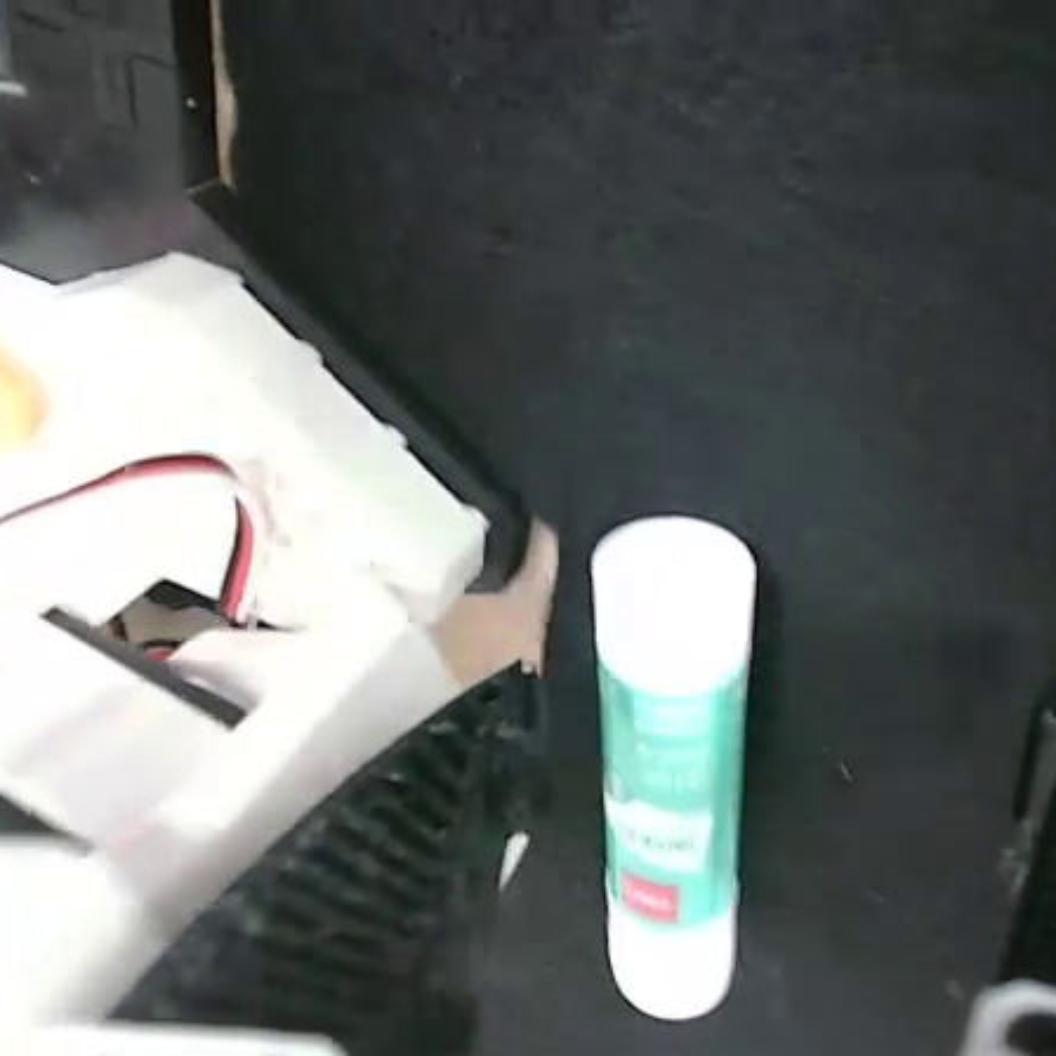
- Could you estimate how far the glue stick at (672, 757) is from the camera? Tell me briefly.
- Looking through the camera, the glue stick at (672, 757) is about 14.2 cm away.
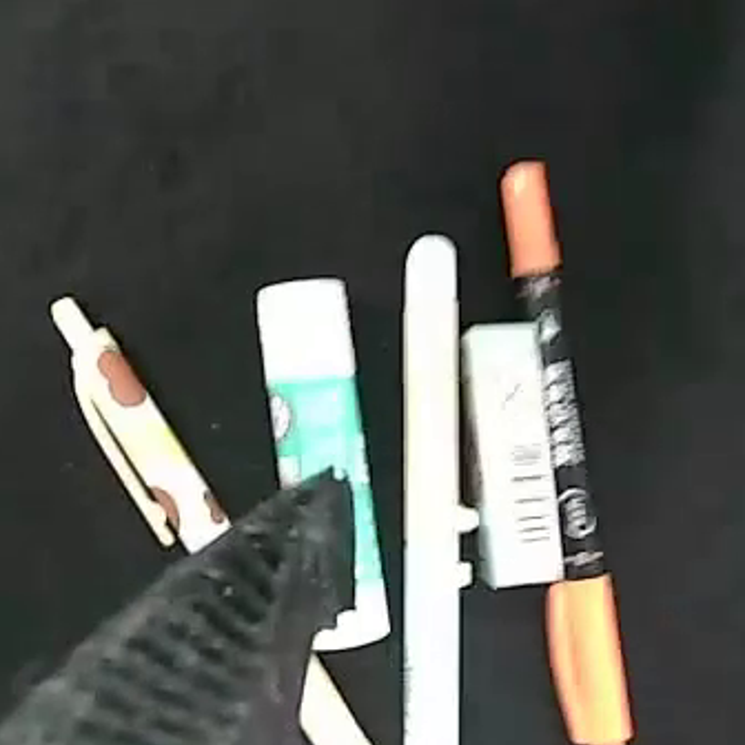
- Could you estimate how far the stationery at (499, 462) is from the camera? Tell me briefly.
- Looking through the camera, the stationery at (499, 462) is about 23.5 cm away.
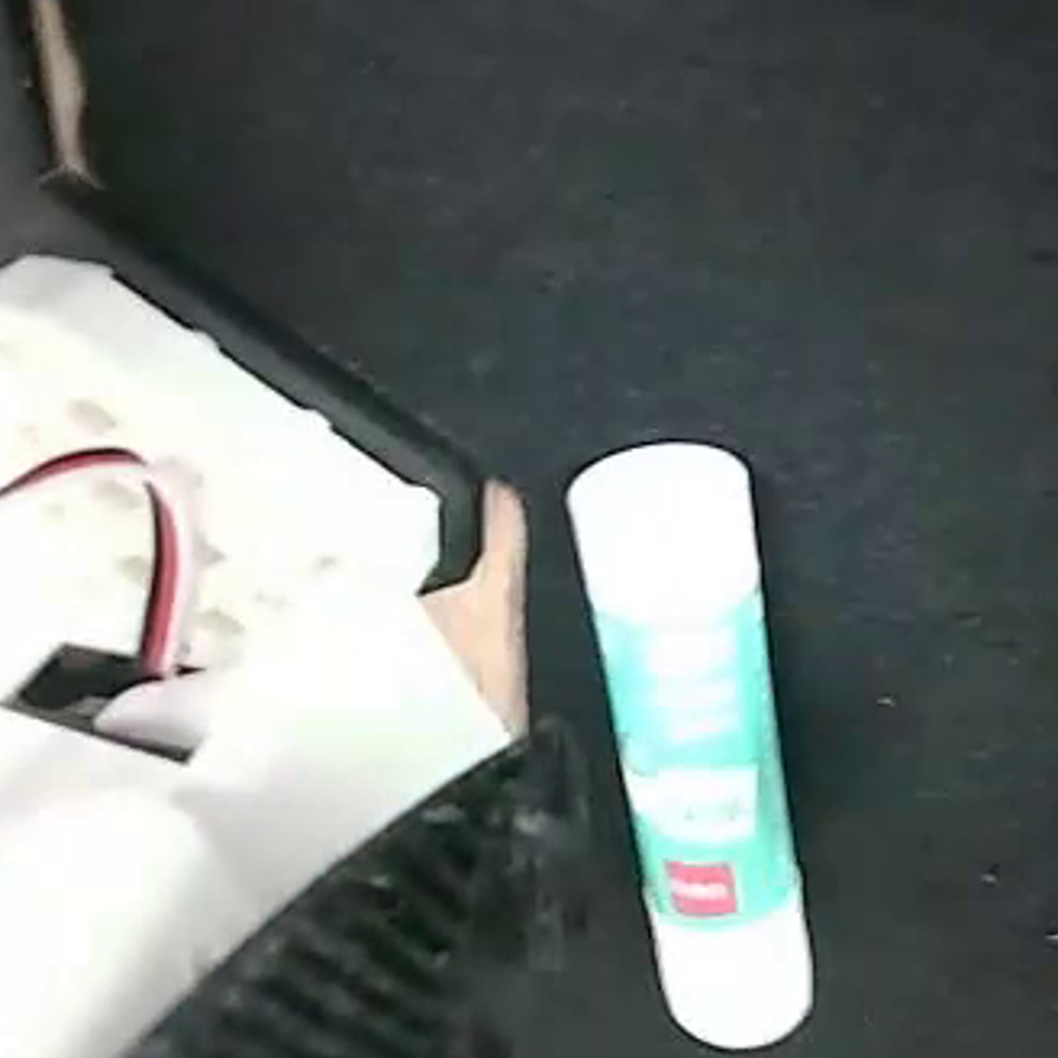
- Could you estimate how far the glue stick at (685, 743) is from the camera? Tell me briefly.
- Looking through the camera, the glue stick at (685, 743) is about 17.6 cm away.
